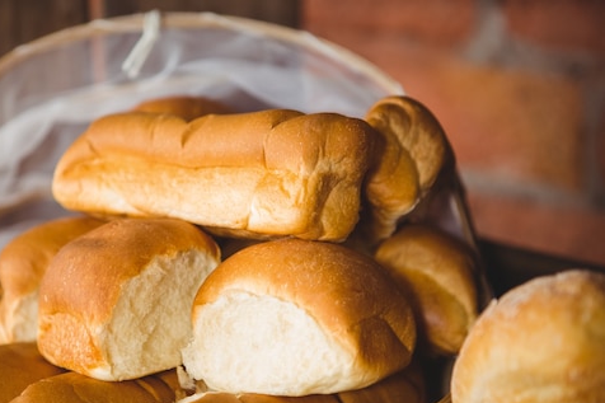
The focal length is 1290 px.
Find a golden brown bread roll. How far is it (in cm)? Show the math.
Location: (223, 170)
Edges: (57, 168), (365, 173)
Size in pixels = √((365 - 57)² + (173 - 168)²) = 308 px
True size ≈ 16.5 cm
Distance from the camera = focal length · true size / size in pixels = 1290 · 16.5 / 308 = 69.1 cm
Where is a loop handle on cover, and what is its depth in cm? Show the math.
Location: (142, 45)
Edges: (129, 76), (158, 12)
Size in pixels = √((158 - 129)² + (76 - 12)²) = 70 px
True size ≈ 4.6 cm
Distance from the camera = focal length · true size / size in pixels = 1290 · 4.6 / 70 = 84.8 cm
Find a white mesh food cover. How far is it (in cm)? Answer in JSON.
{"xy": [66, 99], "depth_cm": 83.9}
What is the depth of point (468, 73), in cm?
103.0
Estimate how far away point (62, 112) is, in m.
0.837
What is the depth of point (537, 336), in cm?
57.2
